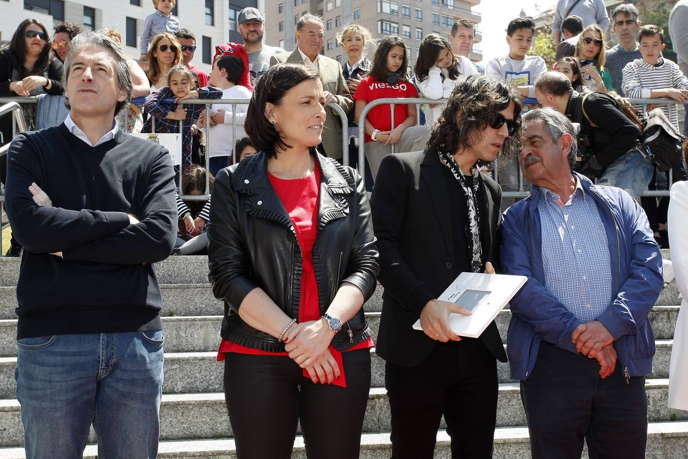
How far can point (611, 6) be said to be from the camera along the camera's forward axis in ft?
164

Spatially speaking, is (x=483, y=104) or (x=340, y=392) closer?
(x=340, y=392)

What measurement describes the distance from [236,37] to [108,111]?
4641 centimetres

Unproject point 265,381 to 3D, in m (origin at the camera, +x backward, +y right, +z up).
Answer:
(-2.52, -0.27, -0.53)

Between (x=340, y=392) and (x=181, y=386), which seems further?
(x=181, y=386)

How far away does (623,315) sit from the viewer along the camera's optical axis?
2.96 metres

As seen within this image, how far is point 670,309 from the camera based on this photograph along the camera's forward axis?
4958 millimetres

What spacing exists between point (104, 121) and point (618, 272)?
7.33 feet

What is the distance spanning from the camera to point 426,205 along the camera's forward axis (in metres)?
3.06

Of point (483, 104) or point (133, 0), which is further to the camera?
point (133, 0)

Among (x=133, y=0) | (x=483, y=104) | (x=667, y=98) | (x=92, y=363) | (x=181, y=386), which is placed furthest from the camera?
(x=133, y=0)

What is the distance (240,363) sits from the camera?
256cm

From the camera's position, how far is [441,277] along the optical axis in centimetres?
303

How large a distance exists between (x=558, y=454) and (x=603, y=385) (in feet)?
1.12

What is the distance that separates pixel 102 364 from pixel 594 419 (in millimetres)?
1982

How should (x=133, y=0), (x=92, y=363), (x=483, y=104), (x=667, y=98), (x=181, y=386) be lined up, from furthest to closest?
(x=133, y=0) → (x=667, y=98) → (x=181, y=386) → (x=483, y=104) → (x=92, y=363)

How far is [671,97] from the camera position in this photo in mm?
7044

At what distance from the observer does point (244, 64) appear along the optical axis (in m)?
7.28

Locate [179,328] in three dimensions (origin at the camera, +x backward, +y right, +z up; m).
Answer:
(-4.56, -1.05, -0.62)

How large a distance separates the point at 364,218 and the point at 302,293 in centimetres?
41

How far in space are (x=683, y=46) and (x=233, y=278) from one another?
25.5ft

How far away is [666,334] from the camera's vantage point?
16.2ft

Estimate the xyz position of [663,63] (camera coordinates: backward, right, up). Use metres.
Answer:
(-7.56, 3.35, 1.74)
